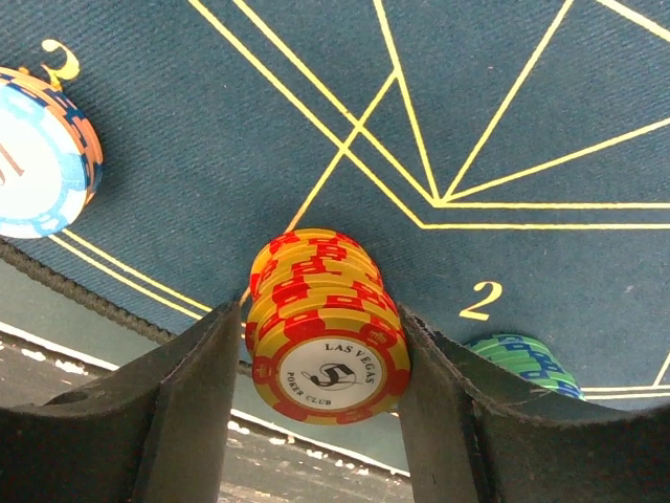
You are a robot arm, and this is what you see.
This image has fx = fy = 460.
**Question:** Find the difference in distance from the camera, the green chip at pixel <525, 362> versus the surface at <303, 368>. Measure in mm. Number only.
**Answer:** 40

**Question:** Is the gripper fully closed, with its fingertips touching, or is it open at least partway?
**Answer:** Open at least partway

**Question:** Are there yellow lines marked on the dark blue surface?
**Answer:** Yes, yellow lines are marked on the dark blue surface.

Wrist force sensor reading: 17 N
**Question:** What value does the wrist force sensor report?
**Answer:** 17 N

**Question:** Check whether the surface at <398, 293> lies at a greater depth than the surface at <477, 137>. Answer yes or no.
**Answer:** Yes

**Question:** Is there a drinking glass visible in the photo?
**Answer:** No, there is not.

